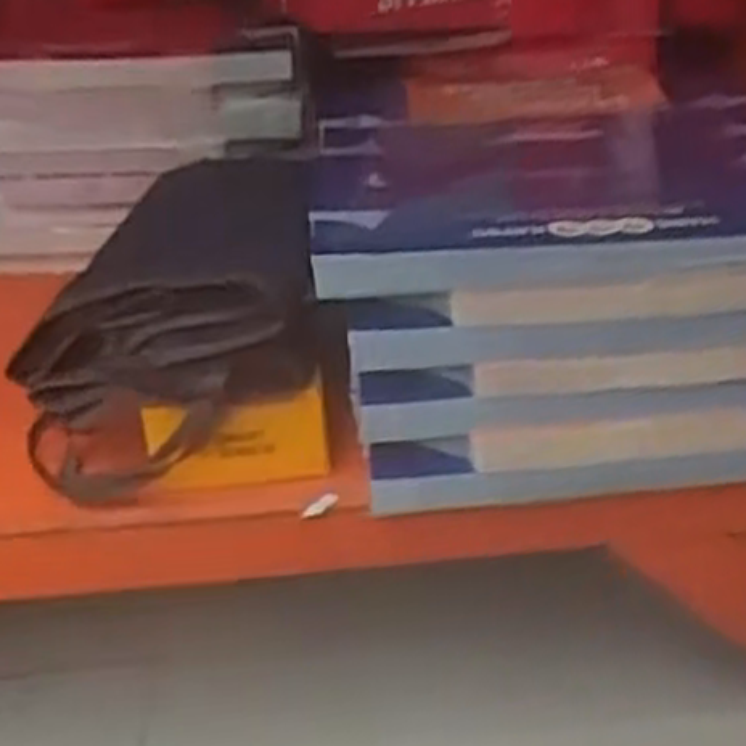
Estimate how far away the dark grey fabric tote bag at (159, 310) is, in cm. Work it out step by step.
Edges: (6, 377), (307, 173)
True size ≈ 21.6 cm
Apparent size = √((307 - 6)² + (377 - 173)²) = 364 px
Focal length ≈ 1250 px
Distance = focal length × true size / apparent size = 1250 × 21.6 / 364 = 74.2 cm
